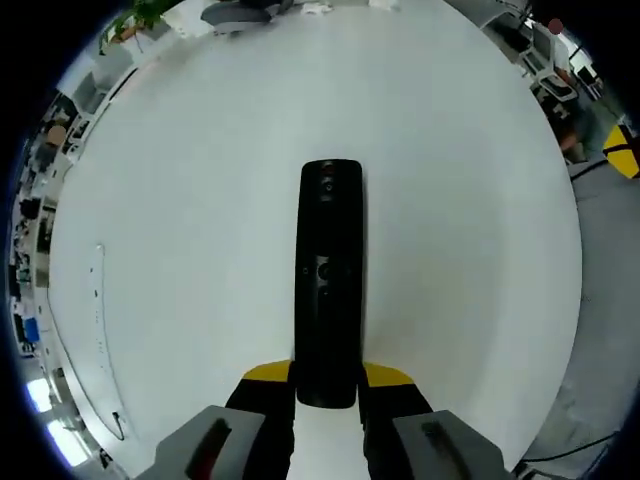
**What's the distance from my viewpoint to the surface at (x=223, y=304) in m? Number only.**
0.126

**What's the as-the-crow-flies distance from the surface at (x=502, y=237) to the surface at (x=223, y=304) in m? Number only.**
0.207

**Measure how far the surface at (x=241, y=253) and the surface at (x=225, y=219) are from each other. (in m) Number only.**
0.028

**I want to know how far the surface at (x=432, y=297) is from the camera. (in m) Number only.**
0.121

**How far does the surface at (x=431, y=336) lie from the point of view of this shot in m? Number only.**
0.119

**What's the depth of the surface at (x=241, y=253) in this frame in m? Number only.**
0.128

